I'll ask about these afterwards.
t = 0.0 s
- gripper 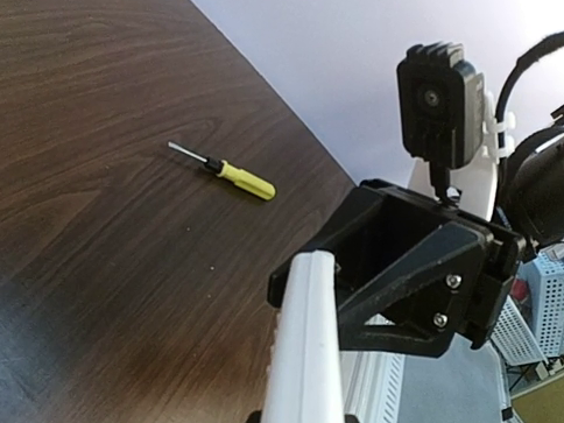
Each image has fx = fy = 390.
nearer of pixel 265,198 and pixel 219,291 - Pixel 219,291.
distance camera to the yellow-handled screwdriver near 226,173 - 430 millimeters.
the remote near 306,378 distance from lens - 77 millimeters.
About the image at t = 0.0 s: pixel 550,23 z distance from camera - 543 millimeters.
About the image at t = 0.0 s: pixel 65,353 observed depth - 211 millimeters.
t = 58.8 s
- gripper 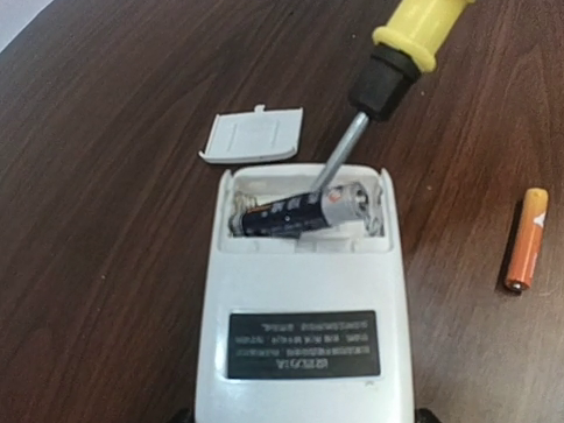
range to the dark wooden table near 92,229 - 199 millimeters.
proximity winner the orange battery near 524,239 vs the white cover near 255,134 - The orange battery.
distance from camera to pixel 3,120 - 308 millimeters.
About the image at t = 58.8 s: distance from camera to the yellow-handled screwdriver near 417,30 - 90 millimeters.
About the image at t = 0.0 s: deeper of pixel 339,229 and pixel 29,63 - Pixel 29,63.
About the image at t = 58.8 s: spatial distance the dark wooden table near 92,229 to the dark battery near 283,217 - 137 millimeters.
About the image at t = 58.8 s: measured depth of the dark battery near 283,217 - 110 millimeters.
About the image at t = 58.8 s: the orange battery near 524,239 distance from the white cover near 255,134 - 135 millimeters.
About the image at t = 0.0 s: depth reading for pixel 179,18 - 597 millimeters.
